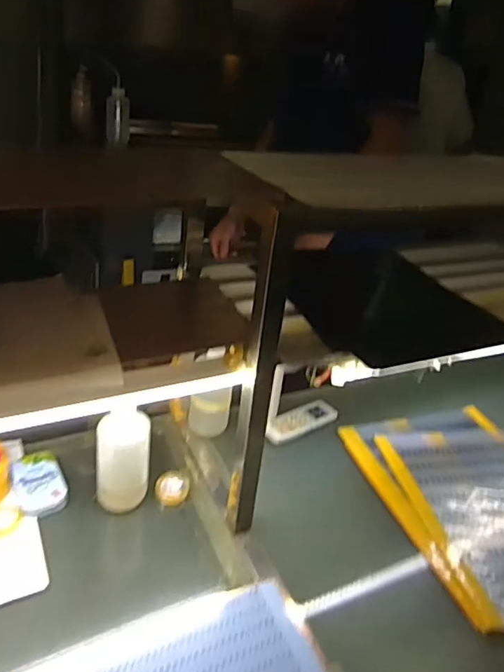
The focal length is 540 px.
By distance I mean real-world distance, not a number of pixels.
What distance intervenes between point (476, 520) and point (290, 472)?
34.1 cm

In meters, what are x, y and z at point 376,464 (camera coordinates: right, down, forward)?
(0.223, 0.227, 0.993)

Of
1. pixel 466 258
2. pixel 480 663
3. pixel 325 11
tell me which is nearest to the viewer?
pixel 480 663

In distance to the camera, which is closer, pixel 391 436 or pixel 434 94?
pixel 391 436

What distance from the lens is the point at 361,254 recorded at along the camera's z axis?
1317mm

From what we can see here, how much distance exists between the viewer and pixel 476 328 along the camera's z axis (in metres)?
0.93

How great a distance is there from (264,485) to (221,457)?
0.12 meters

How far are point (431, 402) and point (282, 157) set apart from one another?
2.899ft

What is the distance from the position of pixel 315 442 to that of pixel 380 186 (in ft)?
1.94

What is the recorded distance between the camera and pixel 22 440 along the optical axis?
3.170 feet

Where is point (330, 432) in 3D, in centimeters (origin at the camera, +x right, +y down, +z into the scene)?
(15.9, 18.9, 110.5)

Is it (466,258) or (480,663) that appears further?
(466,258)

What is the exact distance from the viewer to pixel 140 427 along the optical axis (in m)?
0.80

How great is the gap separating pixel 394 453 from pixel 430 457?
0.09 m

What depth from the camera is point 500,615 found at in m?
0.79

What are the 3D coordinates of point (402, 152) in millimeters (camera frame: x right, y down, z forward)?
(345, -423, 1188)

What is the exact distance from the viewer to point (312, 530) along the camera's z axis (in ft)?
3.51

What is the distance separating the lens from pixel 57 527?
841 mm

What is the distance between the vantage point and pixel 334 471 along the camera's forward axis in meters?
1.08

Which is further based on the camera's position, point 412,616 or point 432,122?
point 432,122

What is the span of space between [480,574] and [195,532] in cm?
43.0

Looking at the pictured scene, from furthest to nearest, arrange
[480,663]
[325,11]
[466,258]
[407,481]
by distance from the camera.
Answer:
1. [466,258]
2. [325,11]
3. [407,481]
4. [480,663]

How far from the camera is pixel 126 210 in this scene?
1.88m
